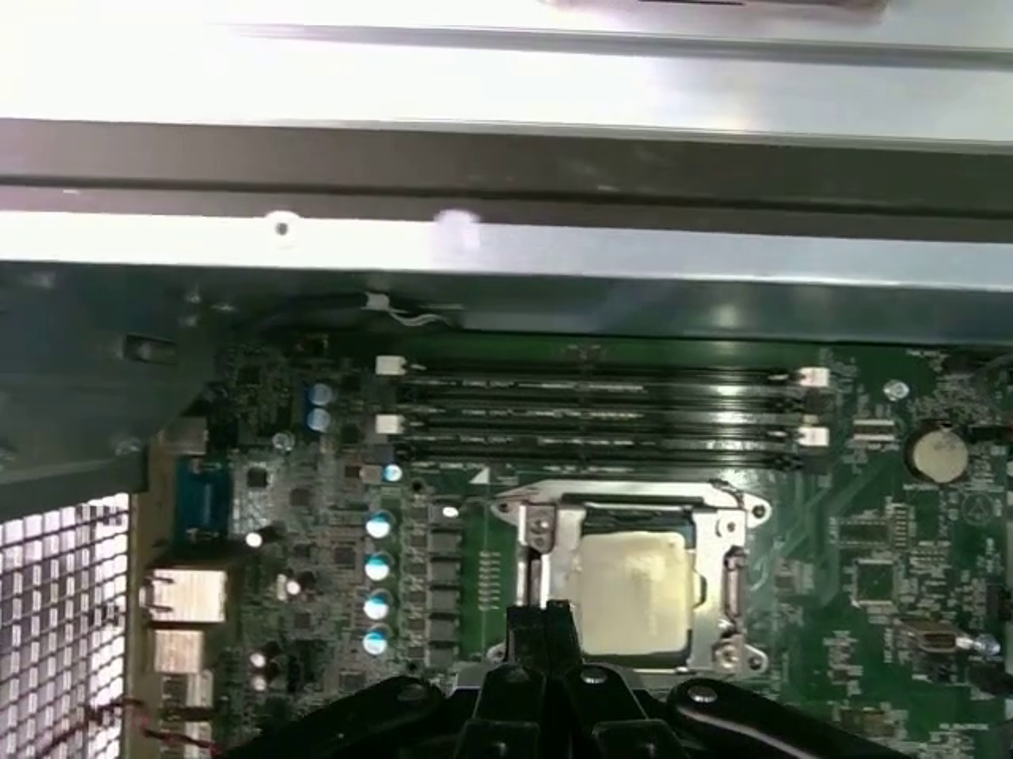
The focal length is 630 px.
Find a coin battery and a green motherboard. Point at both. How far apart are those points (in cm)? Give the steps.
Coin battery: at (937, 457), depth ~ 22.8 cm
Green motherboard: at (855, 571), depth ~ 23.2 cm
Offset across the image ~ 5.1 cm
Depth offset = 23.2 - 22.8 = 0.4 cm
Distance = sqrt(offset across the image**2 + depth offset**2) = sqrt(5.1**2 + 0.4**2) = 5.1 cm
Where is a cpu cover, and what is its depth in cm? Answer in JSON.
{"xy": [728, 554], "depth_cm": 22.6}
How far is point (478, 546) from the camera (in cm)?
22.9
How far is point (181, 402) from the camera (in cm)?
17.5
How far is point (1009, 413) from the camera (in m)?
0.233
